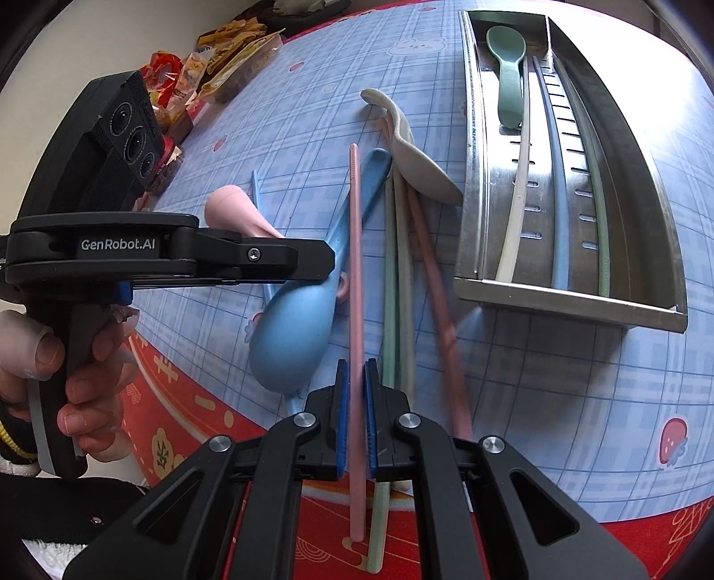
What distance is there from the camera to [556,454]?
8.1 centimetres

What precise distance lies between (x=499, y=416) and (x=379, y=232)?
11.2 cm

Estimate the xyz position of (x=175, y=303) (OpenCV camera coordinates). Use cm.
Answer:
(-17.8, 0.7, 23.0)

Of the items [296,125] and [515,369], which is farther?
[296,125]

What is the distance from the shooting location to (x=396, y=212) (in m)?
0.14

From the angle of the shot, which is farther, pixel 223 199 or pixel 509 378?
pixel 223 199

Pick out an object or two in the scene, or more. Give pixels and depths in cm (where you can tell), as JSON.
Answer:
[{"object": "green spoon", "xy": [506, 48]}, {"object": "steel tray", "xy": [570, 304], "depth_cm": 6.5}, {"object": "pink chopstick", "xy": [354, 267], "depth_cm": 13.6}, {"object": "blue spoon", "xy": [290, 338], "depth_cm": 12.1}, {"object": "white spoon", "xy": [424, 169], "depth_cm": 12.4}]

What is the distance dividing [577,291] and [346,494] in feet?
0.50

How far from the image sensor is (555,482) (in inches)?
2.96

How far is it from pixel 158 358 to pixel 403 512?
0.26 m

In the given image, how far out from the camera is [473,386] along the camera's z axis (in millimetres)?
107

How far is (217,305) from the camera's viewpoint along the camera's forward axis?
0.20 metres

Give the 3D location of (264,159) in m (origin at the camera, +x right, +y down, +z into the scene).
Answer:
(-0.086, -0.130, 0.226)

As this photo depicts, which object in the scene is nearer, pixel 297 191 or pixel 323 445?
pixel 323 445

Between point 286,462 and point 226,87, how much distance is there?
0.52m

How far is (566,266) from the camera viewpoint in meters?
0.10

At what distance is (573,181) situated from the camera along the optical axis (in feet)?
0.34

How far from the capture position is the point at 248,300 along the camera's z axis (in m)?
0.18
